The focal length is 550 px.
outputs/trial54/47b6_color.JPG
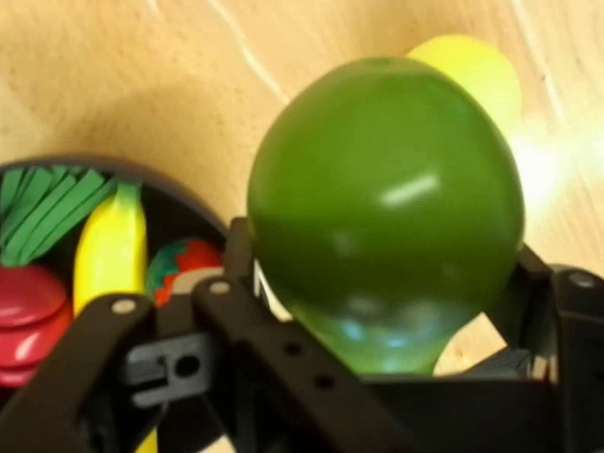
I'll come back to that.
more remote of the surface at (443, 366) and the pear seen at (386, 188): the surface at (443, 366)
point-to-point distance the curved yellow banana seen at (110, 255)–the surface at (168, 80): 8.7 centimeters
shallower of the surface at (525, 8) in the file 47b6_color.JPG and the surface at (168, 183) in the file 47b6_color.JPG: the surface at (168, 183) in the file 47b6_color.JPG
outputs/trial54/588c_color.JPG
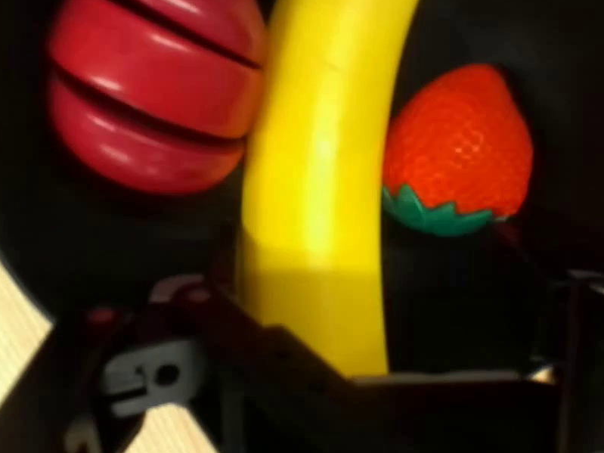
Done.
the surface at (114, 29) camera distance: 11.0 centimeters
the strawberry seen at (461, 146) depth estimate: 16.1 centimeters
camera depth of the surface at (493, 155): 16.2 centimeters
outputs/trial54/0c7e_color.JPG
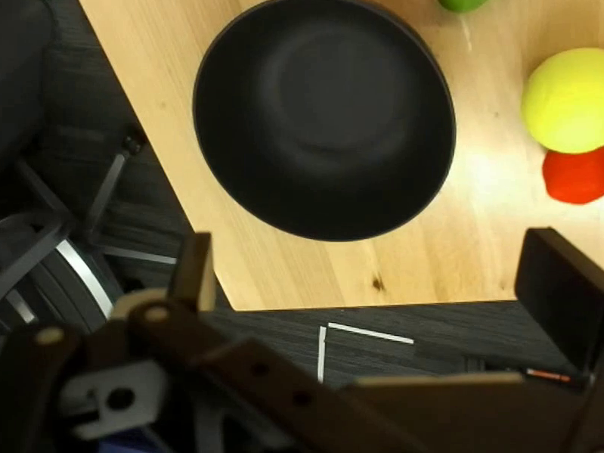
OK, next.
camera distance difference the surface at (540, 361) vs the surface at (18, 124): 30.8 centimeters
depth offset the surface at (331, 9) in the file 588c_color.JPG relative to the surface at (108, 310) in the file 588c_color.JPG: 2.3 centimeters
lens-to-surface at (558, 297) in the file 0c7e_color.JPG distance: 14.1 centimeters
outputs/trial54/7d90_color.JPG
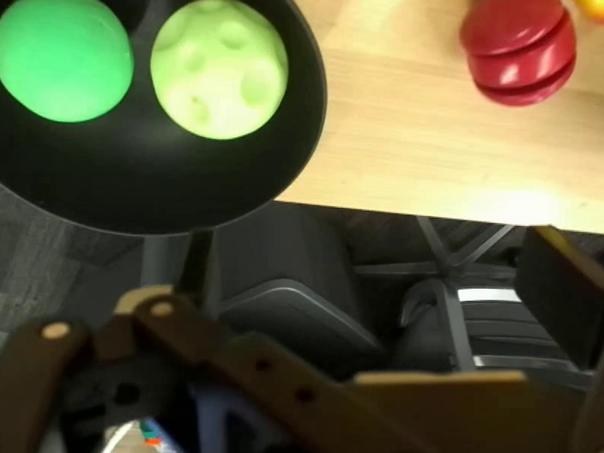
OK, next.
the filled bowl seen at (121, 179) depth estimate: 31.4 centimeters
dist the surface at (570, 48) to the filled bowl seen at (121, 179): 24.1 centimeters
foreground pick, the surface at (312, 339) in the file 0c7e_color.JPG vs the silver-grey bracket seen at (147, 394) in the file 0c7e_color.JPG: the silver-grey bracket seen at (147, 394) in the file 0c7e_color.JPG
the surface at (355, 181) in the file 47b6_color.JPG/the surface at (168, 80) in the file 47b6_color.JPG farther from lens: the surface at (168, 80) in the file 47b6_color.JPG
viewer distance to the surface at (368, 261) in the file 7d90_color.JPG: 188.0 centimeters
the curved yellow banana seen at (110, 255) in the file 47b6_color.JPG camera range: 24.9 centimeters
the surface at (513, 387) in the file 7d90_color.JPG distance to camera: 9.4 centimeters
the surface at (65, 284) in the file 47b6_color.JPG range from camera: 28.1 centimeters
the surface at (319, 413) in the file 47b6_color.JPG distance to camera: 7.7 centimeters
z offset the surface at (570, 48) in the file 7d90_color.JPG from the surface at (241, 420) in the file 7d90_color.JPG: 18.4 centimeters
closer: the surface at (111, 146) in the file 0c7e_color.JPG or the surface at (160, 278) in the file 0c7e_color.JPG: the surface at (111, 146) in the file 0c7e_color.JPG
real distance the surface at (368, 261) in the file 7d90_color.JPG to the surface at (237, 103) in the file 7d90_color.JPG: 166.2 centimeters
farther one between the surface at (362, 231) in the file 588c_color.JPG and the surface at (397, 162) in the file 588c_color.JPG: the surface at (397, 162) in the file 588c_color.JPG
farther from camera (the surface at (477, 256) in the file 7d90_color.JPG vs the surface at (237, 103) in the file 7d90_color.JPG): the surface at (477, 256) in the file 7d90_color.JPG
